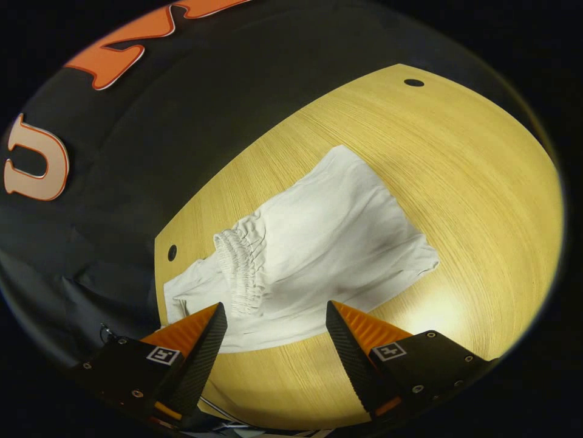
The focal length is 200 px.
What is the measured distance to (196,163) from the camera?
1.487ft

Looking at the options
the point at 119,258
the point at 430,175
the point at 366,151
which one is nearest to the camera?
the point at 430,175

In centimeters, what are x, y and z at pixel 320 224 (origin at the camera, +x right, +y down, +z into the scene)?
(4.0, 0.8, 25.8)

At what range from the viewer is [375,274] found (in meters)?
0.190

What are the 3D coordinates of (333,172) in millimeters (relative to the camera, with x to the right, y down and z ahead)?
(63, -79, 281)

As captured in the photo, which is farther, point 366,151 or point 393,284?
point 366,151

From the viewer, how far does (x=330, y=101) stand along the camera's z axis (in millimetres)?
417

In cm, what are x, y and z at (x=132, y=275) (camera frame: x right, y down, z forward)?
(-74.4, 30.2, 65.6)

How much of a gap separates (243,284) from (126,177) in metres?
0.420

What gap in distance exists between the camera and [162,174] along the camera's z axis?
1.365ft

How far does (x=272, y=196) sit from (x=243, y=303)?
0.779ft

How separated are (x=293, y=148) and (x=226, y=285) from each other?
35.2cm

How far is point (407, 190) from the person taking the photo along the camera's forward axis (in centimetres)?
24.9

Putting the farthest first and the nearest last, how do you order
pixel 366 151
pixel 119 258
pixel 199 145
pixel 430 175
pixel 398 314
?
1. pixel 119 258
2. pixel 199 145
3. pixel 366 151
4. pixel 430 175
5. pixel 398 314

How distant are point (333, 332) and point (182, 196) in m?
0.583

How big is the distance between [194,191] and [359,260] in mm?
541

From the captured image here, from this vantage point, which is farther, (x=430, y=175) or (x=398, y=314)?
(x=430, y=175)

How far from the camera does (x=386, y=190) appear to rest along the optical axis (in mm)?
216

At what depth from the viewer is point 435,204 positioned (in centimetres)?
21.9

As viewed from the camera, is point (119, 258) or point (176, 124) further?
point (119, 258)

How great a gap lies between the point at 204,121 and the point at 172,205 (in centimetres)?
33.3

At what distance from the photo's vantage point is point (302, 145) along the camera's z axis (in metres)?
0.405

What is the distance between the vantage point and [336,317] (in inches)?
4.71
